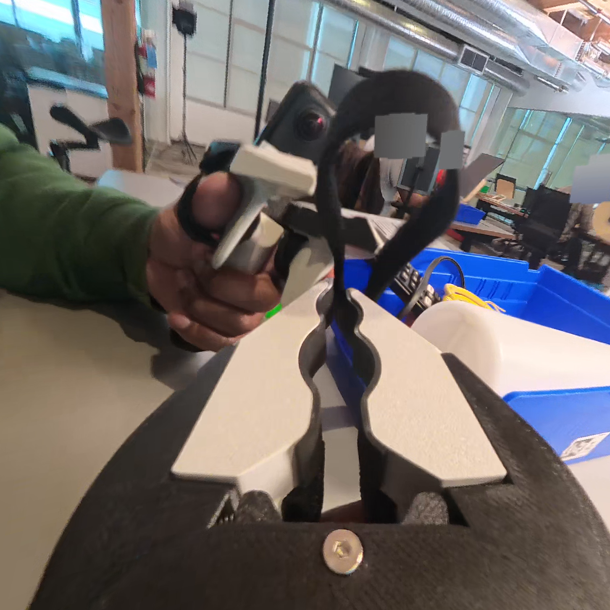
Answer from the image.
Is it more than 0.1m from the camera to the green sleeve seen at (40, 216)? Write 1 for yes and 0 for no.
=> 1
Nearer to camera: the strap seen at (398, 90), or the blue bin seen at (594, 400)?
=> The strap is in front.
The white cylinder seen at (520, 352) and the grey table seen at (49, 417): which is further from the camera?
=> My answer is the grey table.
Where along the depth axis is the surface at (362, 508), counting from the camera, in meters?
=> 0.192m from the camera.
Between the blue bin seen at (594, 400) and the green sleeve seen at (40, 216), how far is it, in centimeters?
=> It's about 40.2cm.
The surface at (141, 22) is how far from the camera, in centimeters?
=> Estimated at 469.8cm.
